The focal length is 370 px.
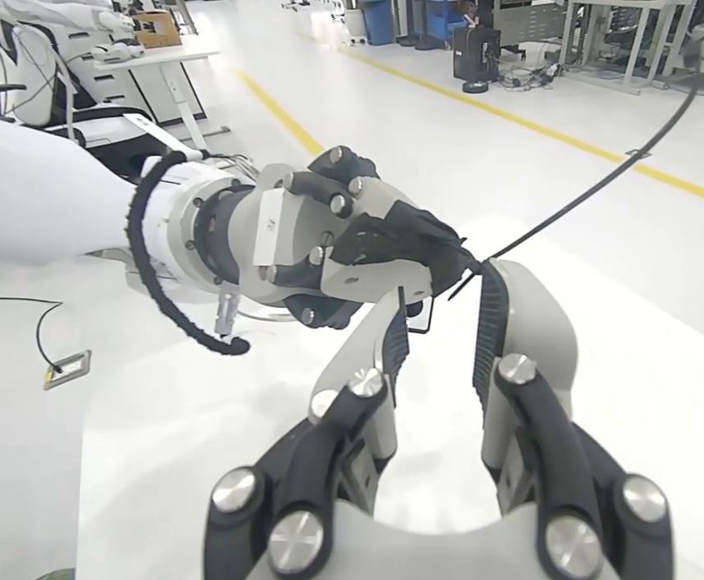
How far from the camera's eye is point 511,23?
10.680ft

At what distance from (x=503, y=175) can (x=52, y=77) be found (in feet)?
8.11

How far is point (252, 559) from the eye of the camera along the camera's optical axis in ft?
0.22

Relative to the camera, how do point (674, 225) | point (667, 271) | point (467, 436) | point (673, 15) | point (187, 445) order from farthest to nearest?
point (673, 15), point (674, 225), point (667, 271), point (187, 445), point (467, 436)

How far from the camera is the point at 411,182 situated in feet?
7.06

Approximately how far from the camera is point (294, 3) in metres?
5.72

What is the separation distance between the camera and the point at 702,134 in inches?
75.92

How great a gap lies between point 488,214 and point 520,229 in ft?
4.39

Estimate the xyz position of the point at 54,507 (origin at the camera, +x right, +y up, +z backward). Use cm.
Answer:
(-74.8, -57.4, -117.8)

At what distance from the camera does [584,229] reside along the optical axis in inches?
60.33

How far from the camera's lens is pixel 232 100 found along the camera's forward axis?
381.0cm

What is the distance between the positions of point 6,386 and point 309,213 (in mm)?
1784

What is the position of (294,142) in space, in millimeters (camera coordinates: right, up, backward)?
(-382, 1109, -2876)

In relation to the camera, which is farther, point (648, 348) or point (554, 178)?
point (554, 178)

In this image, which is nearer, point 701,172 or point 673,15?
point 701,172

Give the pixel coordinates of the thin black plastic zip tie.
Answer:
(586,198)

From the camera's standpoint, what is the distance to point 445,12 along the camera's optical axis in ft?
13.71

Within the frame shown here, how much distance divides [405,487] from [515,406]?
0.27 m
